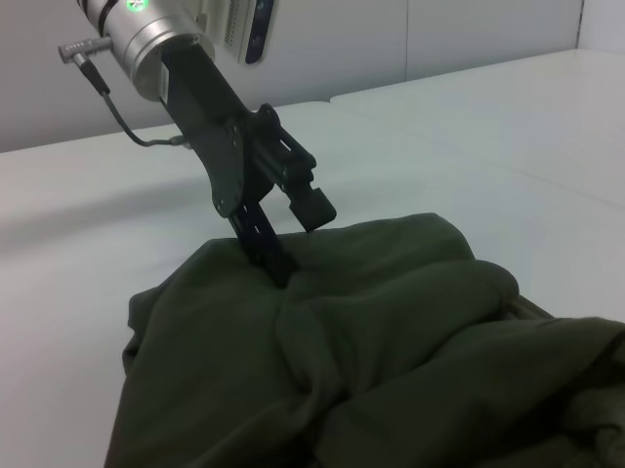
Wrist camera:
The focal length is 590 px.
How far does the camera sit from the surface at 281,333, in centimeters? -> 30.2
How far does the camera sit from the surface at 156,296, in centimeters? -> 36.1
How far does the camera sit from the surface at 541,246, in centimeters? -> 46.5
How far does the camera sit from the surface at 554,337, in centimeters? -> 26.0
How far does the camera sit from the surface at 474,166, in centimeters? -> 63.6
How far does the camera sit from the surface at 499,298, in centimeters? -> 32.9
